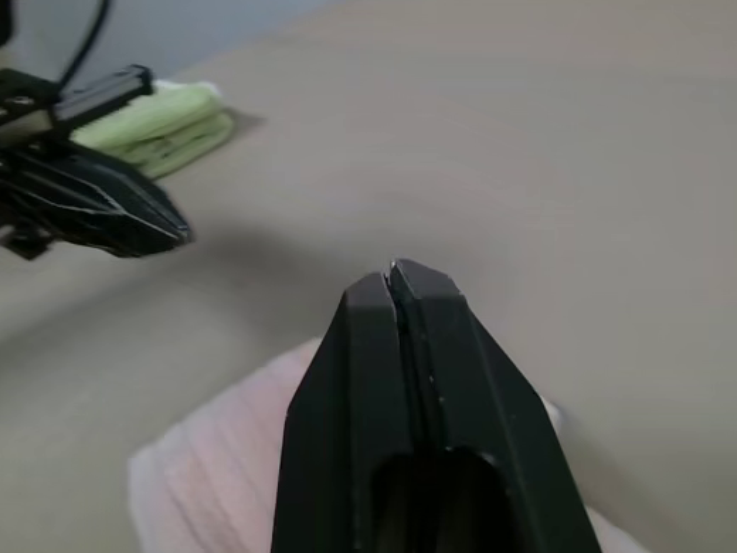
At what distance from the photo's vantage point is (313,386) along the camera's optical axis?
6.9 cm

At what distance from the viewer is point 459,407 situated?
63 millimetres

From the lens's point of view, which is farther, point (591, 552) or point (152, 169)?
point (152, 169)

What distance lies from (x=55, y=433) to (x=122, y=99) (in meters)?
0.166

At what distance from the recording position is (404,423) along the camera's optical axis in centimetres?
6.2

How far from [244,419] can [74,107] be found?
140mm

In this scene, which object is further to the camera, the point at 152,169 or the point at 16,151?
the point at 152,169

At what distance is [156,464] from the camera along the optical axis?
0.774ft

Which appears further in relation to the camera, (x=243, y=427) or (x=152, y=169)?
(x=152, y=169)

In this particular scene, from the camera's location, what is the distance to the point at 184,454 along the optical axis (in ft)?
0.767

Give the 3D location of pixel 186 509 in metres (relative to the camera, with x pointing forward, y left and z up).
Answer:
(0.218, 0.071, -0.090)

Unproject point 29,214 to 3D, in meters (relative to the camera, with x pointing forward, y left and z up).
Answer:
(0.184, 0.115, 0.021)

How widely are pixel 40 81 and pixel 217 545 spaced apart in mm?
180

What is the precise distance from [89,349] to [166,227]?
0.196 meters

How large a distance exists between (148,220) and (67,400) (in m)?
0.179

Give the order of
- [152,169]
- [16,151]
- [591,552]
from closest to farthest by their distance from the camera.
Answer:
[591,552], [16,151], [152,169]

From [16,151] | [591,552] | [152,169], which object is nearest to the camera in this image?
[591,552]

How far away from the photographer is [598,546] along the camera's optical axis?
0.057 metres

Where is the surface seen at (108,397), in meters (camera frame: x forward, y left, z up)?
(0.280, 0.131, -0.061)

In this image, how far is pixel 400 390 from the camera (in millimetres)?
65

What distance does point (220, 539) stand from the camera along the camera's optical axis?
0.675 ft

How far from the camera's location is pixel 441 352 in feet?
0.228
